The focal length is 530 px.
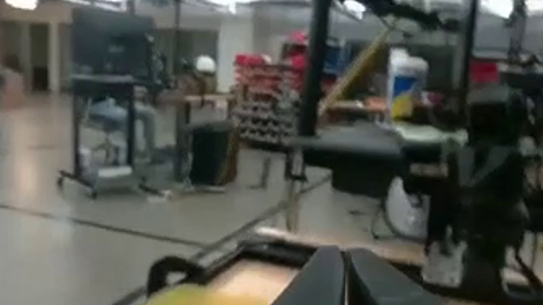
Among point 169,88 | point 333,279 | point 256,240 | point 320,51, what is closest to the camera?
point 333,279

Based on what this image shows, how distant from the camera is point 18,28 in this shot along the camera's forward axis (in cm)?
545.9

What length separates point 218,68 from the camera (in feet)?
16.940

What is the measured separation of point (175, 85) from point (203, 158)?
0.863 metres

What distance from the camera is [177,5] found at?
5.131 m

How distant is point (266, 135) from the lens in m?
5.028

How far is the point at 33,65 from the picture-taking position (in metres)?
5.526

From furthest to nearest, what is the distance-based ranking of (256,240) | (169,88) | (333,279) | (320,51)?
1. (169,88)
2. (320,51)
3. (256,240)
4. (333,279)

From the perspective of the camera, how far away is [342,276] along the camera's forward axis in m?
0.090

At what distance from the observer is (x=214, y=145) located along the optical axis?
4504mm

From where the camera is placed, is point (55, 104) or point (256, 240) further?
point (55, 104)

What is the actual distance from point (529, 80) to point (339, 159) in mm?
685

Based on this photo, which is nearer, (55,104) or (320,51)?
(320,51)

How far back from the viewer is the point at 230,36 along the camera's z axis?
16.939 feet

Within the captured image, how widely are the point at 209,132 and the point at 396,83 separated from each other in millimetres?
3043

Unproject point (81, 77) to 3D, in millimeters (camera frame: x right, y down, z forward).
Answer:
(-1644, -652, 4689)

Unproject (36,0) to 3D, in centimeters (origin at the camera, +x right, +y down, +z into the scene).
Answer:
(-231.9, -149.6, 537.5)

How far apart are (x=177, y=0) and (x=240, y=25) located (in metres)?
0.641

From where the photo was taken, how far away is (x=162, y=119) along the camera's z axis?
5017mm

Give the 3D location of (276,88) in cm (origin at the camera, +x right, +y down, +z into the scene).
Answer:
(5.4, -59.4, 495.3)

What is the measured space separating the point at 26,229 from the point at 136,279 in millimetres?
965

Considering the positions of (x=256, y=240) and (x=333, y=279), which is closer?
(x=333, y=279)

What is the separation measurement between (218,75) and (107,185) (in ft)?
5.515
